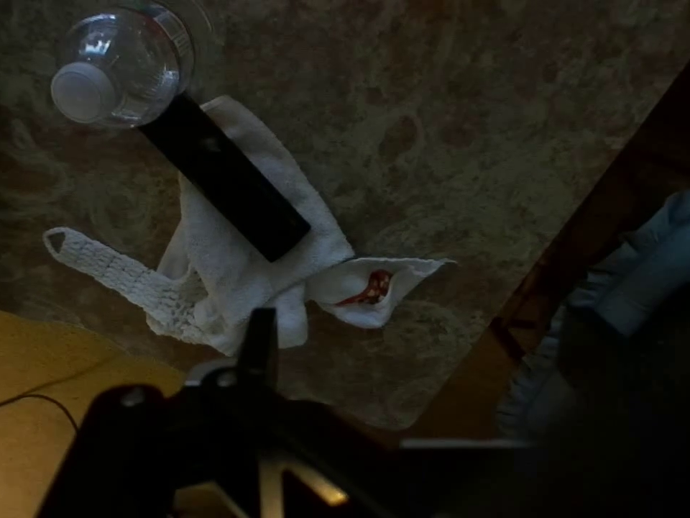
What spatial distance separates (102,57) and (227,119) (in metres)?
0.15

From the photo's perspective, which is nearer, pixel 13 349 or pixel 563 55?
pixel 563 55

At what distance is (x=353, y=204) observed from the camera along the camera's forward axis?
49.0cm

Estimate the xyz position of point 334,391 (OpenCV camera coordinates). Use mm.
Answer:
(-13, 160, 634)

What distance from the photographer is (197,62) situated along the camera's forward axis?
1.366 ft

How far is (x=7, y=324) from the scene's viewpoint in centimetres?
129.6

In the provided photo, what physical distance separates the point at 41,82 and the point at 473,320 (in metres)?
0.46

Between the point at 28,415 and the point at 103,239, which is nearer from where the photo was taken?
the point at 103,239

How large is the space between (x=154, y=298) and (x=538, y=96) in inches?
15.71

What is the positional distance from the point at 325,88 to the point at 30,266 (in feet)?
1.16

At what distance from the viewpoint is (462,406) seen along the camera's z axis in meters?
1.46

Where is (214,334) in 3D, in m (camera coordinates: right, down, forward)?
(-0.130, 0.076, 0.520)

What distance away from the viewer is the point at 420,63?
0.42 metres

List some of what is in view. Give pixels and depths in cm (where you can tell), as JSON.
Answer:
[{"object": "grey remote control", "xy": [227, 178], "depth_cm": 43.1}, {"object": "knitted-looking strip", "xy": [110, 270], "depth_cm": 51.8}, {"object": "clear plastic bottle", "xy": [128, 65]}, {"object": "white towel", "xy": [238, 281], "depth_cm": 44.9}]

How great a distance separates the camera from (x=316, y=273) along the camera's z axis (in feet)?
1.55

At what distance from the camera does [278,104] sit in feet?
1.43

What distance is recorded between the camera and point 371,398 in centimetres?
64.1
